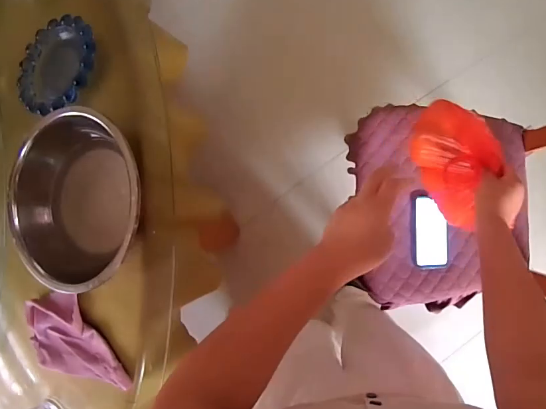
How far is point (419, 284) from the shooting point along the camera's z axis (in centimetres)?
85.3

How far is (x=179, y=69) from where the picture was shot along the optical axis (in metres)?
0.857

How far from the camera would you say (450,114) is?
61.1cm

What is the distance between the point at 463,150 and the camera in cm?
57.5

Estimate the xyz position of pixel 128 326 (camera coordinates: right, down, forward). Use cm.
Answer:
(-24.9, 19.3, 62.9)

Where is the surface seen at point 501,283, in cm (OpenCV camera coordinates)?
(26.2, 9.6, 41.8)

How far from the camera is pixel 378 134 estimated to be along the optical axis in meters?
0.876

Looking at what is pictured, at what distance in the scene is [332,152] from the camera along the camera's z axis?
1276mm

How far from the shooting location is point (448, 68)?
3.756 ft

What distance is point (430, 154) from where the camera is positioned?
1.973 feet

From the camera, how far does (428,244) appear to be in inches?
32.99

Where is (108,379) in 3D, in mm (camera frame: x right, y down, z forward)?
(-308, 292, 631)
